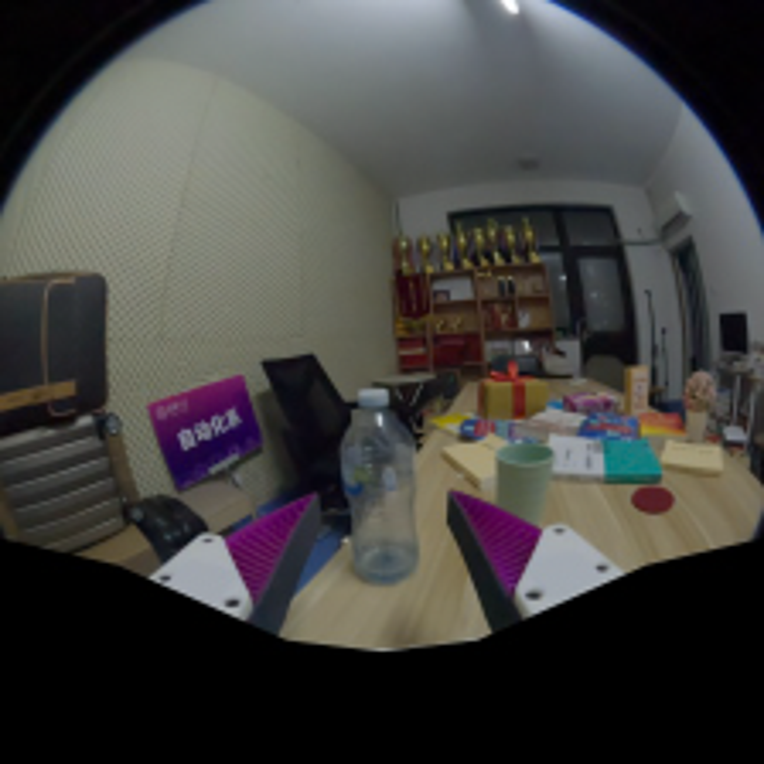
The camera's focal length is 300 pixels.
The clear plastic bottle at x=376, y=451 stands 0.199 meters high.
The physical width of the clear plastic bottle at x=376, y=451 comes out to 0.066 meters.
